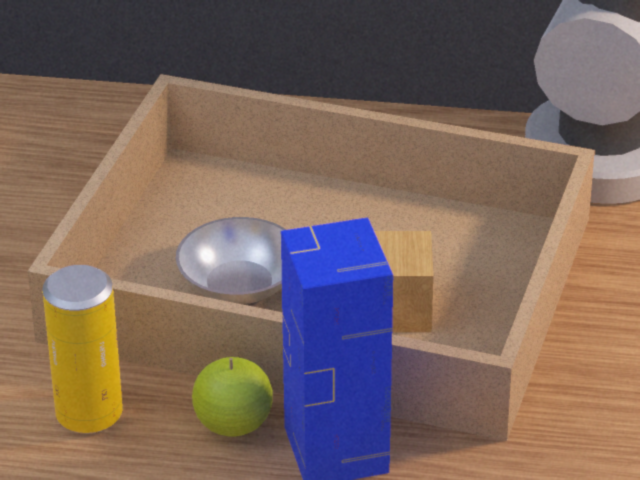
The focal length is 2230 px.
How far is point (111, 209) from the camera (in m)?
1.925
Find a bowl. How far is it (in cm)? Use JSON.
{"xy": [233, 259], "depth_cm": 191.4}
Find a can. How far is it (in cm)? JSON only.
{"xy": [83, 348], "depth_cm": 169.3}
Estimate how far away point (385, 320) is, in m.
1.619
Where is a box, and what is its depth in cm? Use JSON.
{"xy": [337, 349], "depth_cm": 162.4}
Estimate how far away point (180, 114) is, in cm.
202.6
